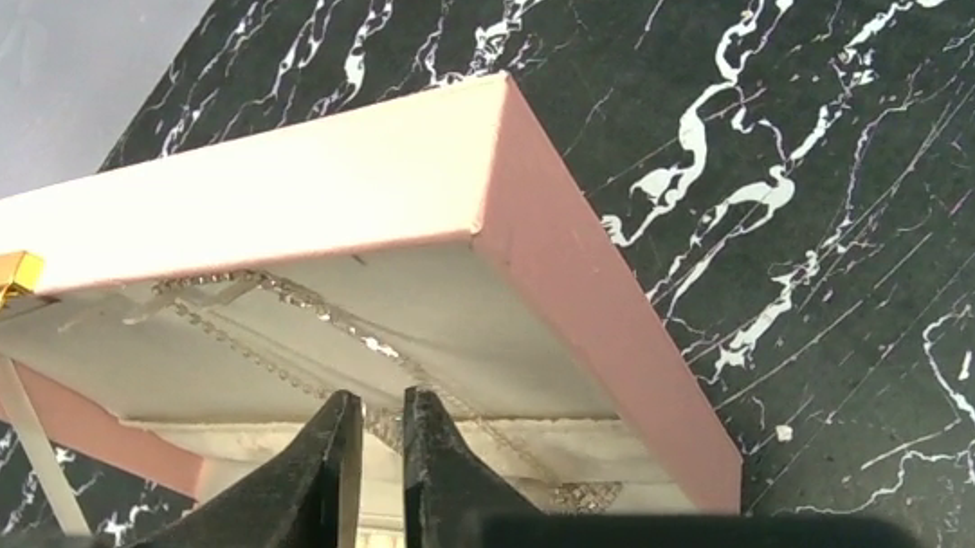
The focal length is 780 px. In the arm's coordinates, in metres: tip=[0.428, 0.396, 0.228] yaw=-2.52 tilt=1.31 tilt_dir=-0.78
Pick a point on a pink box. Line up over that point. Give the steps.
Pink box: at (363, 251)
Spot straight below the gripper: (562, 478)
Gap right in the picture ≈ 0.023 m (measured in the arm's xy plane; from this camera angle, the point appears left of the landing spot)
Gap up in the picture ≈ 0.010 m
Picture right, in the arm's axes = (cos(yaw), sin(yaw)) = (cos(-2.52), sin(-2.52)) = (-0.813, -0.582)
Picture up, in the arm's axes = (-sin(yaw), cos(yaw)) = (0.582, -0.813)
Move = gap right × picture right + gap up × picture up = 0.023 × (-0.813, -0.582) + 0.010 × (0.582, -0.813) = (-0.013, -0.022) m
Goal = tip + move = (0.428, 0.396) + (-0.013, -0.022) = (0.415, 0.374) m
Distance to move = √((-0.013)² + (-0.022)²) = 0.026 m
Already lined up (within 0.02 m)? 0.026 ≥ 0.02, so no
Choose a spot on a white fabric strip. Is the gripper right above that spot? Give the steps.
White fabric strip: at (6, 383)
Spot straight below the gripper: (562, 478)
Gap right in the picture ≈ -0.162 m
Gap up in the picture ≈ 0.038 m
Picture right, in the arm's axes = (cos(yaw), sin(yaw)) = (cos(-2.52), sin(-2.52)) = (-0.813, -0.582)
Picture up, in the arm's axes = (-sin(yaw), cos(yaw)) = (0.582, -0.813)
Move = gap right × picture right + gap up × picture up = -0.162 × (-0.813, -0.582) + 0.038 × (0.582, -0.813) = (0.154, 0.063) m
Goal = tip + move = (0.428, 0.396) + (0.154, 0.063) = (0.582, 0.459) m
Distance to move = √(0.154² + 0.063²) = 0.166 m
Lined up (within 0.02 m)? 0.166 ≥ 0.02, so no
